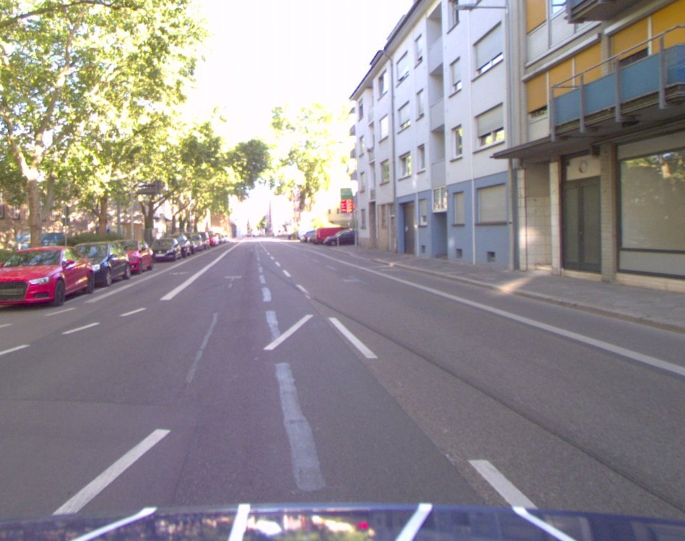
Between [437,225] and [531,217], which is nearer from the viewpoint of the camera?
[531,217]

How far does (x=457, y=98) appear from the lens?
917 inches

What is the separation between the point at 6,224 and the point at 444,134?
1668 inches

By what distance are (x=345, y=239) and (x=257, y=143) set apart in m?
14.4

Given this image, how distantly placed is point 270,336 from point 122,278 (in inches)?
447

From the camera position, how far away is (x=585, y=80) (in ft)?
40.9

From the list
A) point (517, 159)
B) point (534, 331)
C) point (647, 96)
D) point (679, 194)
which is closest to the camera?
point (534, 331)

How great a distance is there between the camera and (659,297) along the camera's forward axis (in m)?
12.7

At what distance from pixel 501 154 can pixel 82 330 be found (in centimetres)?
1337

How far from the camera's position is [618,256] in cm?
1432

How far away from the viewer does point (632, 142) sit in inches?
527

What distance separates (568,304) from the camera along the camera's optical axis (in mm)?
12312

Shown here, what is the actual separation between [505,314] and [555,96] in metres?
5.67

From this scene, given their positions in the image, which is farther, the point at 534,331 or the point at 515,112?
the point at 515,112

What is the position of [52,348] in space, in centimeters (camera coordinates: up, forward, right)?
(-122, 770, -454)

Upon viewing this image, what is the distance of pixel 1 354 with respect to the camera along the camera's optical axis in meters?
7.25

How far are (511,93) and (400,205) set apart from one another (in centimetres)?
1507

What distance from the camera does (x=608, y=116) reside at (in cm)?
1194

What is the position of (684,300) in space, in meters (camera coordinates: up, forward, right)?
(-0.54, 12.14, 6.53)

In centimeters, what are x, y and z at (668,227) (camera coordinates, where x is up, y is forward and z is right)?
(110, 1442, 750)

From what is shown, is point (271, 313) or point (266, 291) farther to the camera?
point (266, 291)

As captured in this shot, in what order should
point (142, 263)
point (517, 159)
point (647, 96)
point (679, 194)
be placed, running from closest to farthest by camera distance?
1. point (647, 96)
2. point (679, 194)
3. point (517, 159)
4. point (142, 263)

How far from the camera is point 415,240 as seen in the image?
31192 mm
